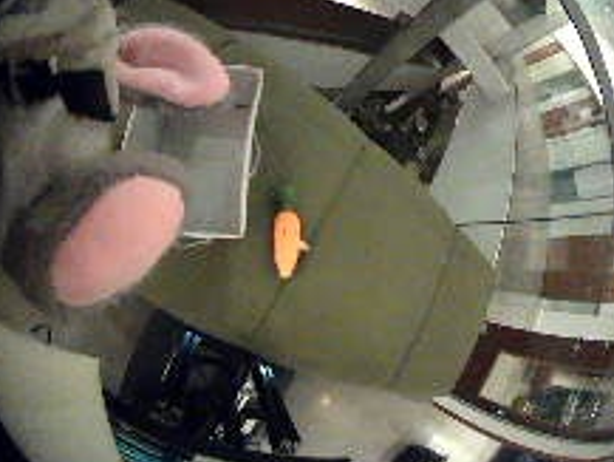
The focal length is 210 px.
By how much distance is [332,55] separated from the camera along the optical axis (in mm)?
3453

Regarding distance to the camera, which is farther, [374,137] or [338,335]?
[374,137]

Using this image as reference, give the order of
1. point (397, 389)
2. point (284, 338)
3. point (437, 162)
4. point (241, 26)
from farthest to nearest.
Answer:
1. point (437, 162)
2. point (241, 26)
3. point (397, 389)
4. point (284, 338)

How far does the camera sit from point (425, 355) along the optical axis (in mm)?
728

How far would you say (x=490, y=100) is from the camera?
127.07 inches

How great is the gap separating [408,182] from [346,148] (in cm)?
27.0

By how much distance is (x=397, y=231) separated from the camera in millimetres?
670

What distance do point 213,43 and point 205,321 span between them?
79.1 cm

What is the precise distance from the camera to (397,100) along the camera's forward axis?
471.8 cm

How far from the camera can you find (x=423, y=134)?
4821 mm

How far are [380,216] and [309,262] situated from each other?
0.890 ft

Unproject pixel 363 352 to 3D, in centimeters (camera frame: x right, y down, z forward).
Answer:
(17.8, 40.2, 62.8)

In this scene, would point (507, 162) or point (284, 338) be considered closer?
point (284, 338)

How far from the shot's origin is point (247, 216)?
0.517m

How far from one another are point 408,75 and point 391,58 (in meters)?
1.129

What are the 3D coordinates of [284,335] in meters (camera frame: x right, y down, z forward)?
(-0.064, 0.285, 0.548)

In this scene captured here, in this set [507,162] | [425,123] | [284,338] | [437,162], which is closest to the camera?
[284,338]

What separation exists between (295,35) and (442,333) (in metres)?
4.753

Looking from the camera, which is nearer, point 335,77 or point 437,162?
point 335,77

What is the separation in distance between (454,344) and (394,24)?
5.777 m

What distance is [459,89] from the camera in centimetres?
413.8

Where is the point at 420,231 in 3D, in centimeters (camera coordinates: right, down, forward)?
(41.0, 0.5, 70.8)

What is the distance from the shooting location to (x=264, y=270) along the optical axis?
1.745ft
